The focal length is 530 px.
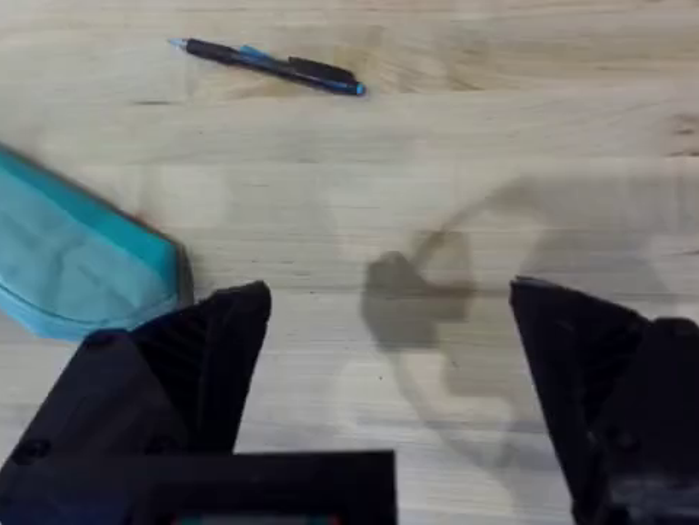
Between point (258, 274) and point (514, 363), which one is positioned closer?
point (514, 363)

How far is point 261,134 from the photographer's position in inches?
14.89

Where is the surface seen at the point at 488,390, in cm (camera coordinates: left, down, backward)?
(-9.2, 8.4, -34.8)

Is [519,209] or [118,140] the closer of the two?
[519,209]

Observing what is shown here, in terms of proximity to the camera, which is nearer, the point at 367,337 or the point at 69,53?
the point at 367,337

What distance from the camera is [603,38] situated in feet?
1.057

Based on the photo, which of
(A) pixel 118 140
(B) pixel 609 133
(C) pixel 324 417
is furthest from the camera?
(A) pixel 118 140

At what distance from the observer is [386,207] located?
0.359 m

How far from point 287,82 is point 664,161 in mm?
252

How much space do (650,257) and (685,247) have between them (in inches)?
0.84

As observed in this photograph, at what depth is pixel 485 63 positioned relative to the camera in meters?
0.340

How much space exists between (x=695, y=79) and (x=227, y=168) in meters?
0.310

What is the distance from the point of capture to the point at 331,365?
0.373 m

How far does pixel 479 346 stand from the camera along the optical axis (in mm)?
348

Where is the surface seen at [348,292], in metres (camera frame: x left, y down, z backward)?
(0.000, 0.021, -0.368)

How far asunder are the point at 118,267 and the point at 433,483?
9.94 inches

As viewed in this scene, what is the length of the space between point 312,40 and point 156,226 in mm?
174

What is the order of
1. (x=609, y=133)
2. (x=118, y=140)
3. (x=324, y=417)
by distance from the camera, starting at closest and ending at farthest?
(x=609, y=133), (x=324, y=417), (x=118, y=140)

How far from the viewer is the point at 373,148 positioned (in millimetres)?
360

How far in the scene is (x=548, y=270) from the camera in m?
0.336

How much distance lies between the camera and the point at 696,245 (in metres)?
0.314

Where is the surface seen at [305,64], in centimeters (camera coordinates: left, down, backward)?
(3.0, -13.4, -36.2)

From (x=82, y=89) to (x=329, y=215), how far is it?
0.698ft
